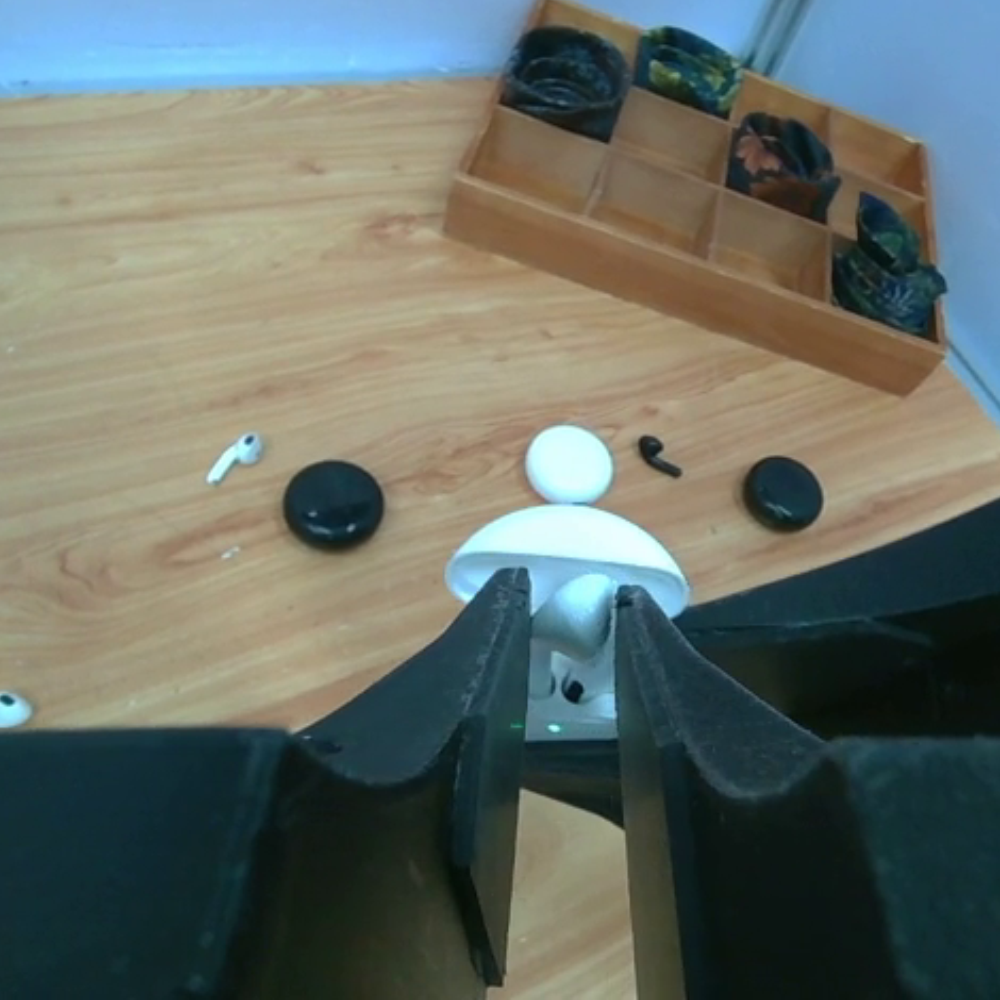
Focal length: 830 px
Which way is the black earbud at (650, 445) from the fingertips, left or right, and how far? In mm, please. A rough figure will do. right: 40
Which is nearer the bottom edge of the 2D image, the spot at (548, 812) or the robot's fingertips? the spot at (548, 812)
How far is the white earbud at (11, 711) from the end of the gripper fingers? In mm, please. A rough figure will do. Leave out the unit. 297
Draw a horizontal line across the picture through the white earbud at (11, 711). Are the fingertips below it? no
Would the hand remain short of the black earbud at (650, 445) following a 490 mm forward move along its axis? no
